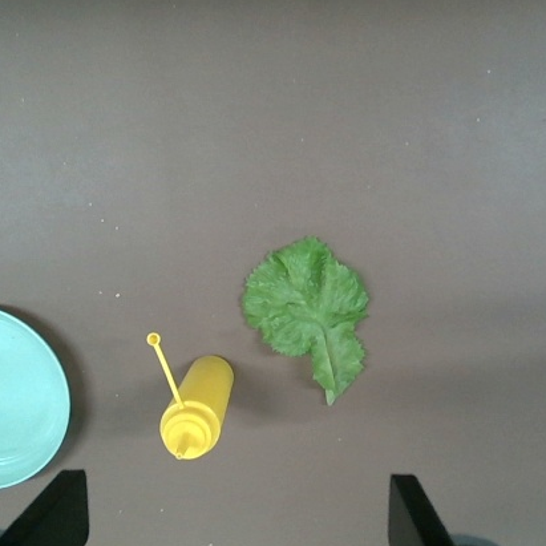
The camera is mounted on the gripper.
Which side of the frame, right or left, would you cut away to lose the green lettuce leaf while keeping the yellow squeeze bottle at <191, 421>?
Right

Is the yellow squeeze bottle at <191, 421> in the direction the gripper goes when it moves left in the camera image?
Yes

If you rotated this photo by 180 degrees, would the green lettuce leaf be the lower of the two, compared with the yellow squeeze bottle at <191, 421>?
Yes

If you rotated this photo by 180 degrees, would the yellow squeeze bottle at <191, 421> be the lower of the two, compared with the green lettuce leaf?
No

